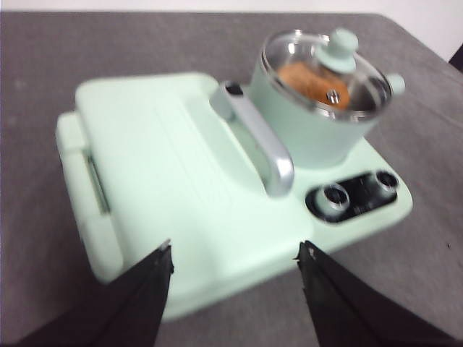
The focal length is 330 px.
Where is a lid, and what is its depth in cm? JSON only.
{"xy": [319, 70], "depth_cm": 36.5}
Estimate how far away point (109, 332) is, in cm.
7.5
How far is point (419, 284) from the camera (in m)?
0.40
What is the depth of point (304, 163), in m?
0.38
